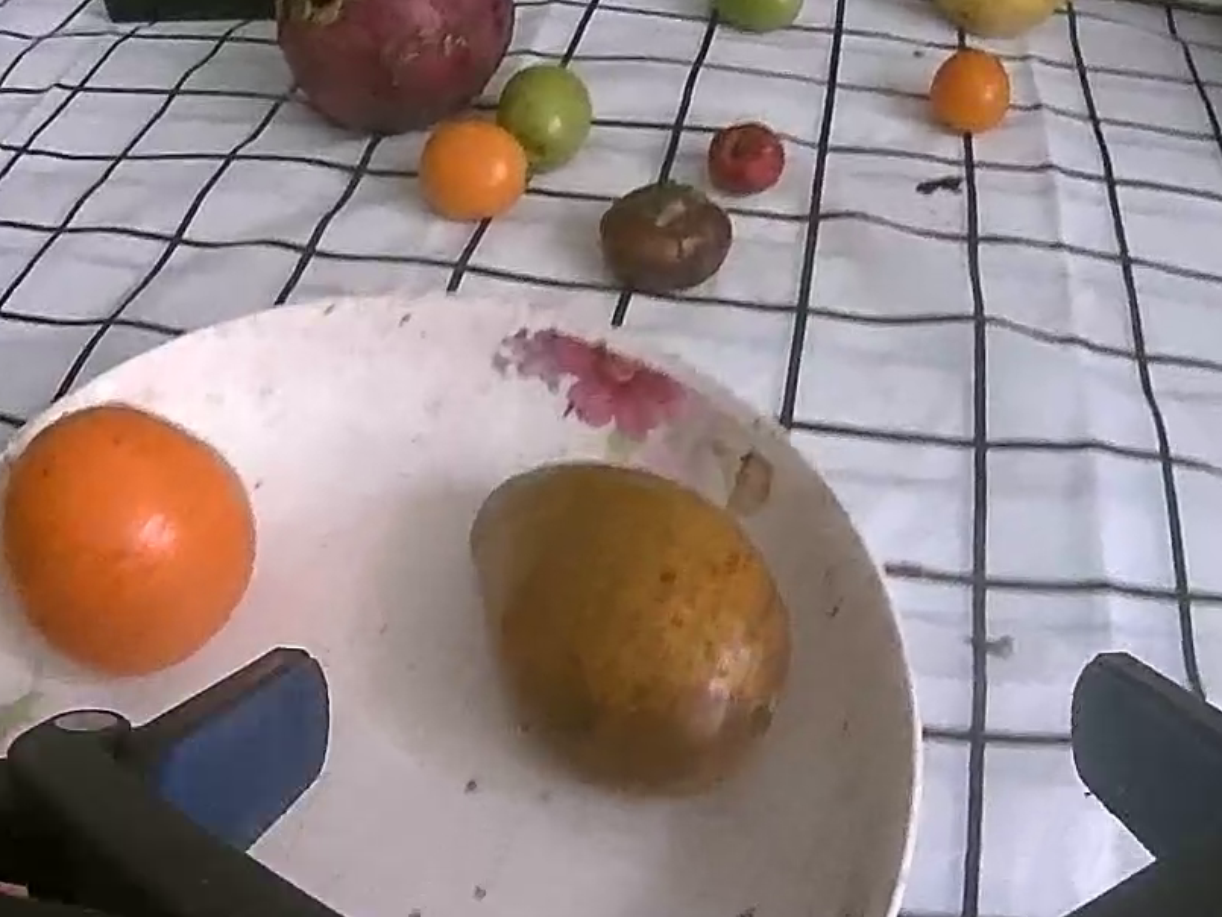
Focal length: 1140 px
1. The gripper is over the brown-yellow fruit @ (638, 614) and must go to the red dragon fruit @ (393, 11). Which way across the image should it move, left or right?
left
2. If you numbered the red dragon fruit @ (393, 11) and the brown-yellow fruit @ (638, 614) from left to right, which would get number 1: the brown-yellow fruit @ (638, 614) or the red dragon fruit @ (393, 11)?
the red dragon fruit
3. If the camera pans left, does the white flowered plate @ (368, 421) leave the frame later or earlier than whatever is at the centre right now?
later
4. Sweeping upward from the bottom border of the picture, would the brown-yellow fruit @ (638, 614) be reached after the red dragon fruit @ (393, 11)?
no
